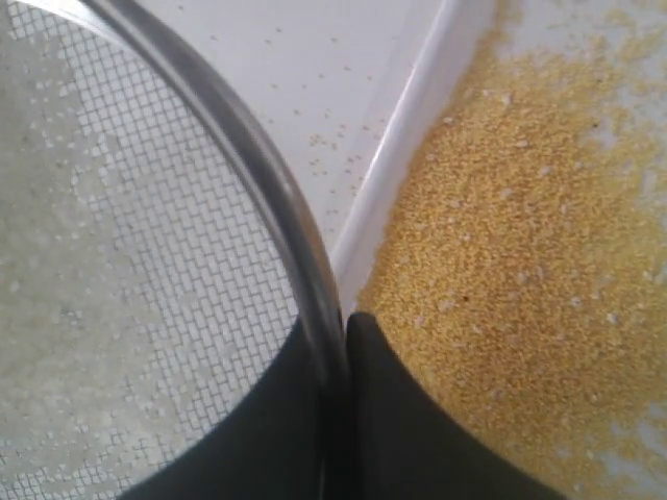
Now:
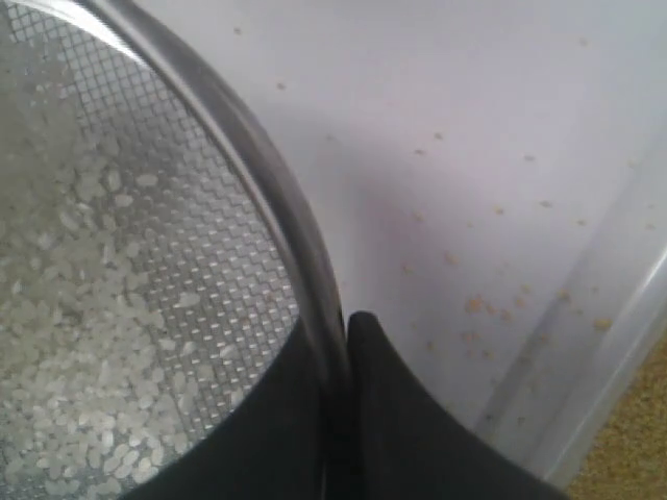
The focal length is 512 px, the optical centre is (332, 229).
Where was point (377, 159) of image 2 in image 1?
[261, 59]
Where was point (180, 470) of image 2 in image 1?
on the gripper
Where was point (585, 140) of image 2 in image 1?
[383, 34]
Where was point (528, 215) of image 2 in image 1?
[354, 85]
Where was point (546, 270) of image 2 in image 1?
[367, 118]
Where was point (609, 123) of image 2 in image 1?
[396, 22]
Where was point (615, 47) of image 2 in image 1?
out of view
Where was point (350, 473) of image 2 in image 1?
on the gripper
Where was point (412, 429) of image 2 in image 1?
on the gripper
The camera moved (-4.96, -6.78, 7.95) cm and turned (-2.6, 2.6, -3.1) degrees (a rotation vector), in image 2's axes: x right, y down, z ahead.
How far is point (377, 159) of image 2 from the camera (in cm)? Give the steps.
Same point in image 1: (261, 59)
Lens distortion: small
With the camera's turn undone = (261, 59) rotated by (2.6, -2.6, 3.1) degrees = (246, 27)
Shift in y = 27 - 159 = -132 px
Pixels from centre = 27 - 229 = -202 px
Depth = (focal length * move down - pixels from centre * move ahead) / shift = (512 * (-6.78) - (-202) * 7.95) / (-132) = (-3471.36 - (-1605.9)) / (-132) = -1865.46 / (-132) = 14.1 cm
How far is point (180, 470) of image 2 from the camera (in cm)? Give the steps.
Same point in image 1: it moves with the camera, so can't triangulate
Estimated depth ≈ 6.3 cm
